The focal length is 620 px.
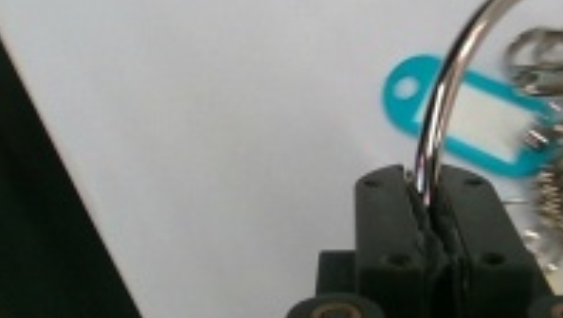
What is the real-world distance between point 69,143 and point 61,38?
36 mm

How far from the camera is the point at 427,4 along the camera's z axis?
0.169m

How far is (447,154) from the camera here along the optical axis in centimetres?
15.9

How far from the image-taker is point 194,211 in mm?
189

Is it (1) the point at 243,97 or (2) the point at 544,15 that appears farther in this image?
(1) the point at 243,97

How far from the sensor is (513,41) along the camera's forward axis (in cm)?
15.8

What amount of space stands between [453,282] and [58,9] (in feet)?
0.595

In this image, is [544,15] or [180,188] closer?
[544,15]

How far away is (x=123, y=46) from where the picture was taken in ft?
0.683

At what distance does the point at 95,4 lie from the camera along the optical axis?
0.215m

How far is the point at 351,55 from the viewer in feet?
0.578

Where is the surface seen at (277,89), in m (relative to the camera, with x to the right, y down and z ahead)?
(-0.001, -0.020, 0.184)

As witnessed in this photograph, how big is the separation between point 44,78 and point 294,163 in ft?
0.314

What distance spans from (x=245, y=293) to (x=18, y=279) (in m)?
0.178

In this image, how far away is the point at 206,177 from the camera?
0.620 ft

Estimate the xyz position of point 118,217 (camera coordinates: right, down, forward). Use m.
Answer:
(-0.050, 0.018, 0.200)

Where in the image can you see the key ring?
[504, 41]
